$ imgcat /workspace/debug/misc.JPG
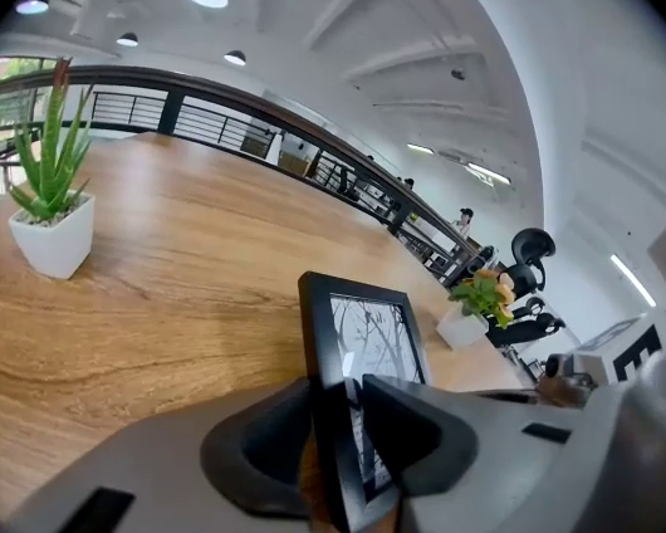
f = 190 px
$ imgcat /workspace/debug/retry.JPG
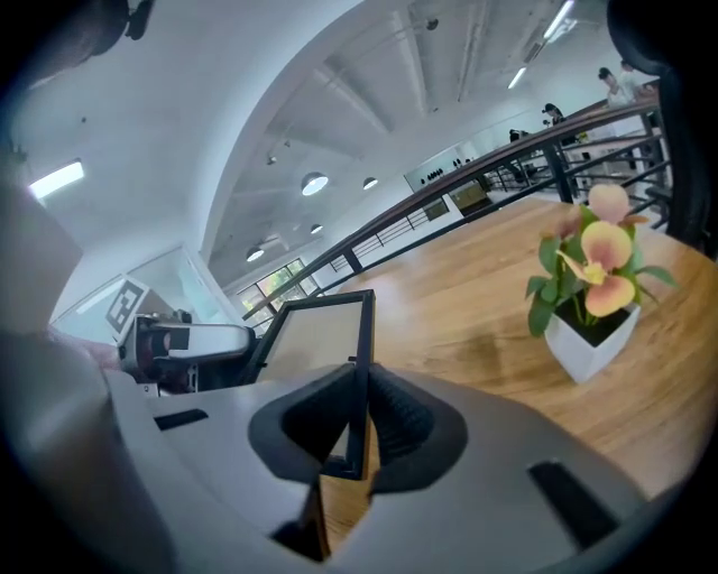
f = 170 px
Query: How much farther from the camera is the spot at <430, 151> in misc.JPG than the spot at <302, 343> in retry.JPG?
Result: 453.3cm
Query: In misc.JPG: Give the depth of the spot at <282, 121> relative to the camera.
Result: 63.5cm
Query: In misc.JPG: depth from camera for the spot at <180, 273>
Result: 13.4cm
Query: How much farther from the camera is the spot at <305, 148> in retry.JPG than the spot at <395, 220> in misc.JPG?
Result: 191.6cm
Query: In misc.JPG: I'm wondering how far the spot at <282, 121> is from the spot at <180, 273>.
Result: 76.0cm
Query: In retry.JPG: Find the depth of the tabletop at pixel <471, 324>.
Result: 22.5cm
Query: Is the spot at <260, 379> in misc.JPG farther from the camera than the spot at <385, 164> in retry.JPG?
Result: no
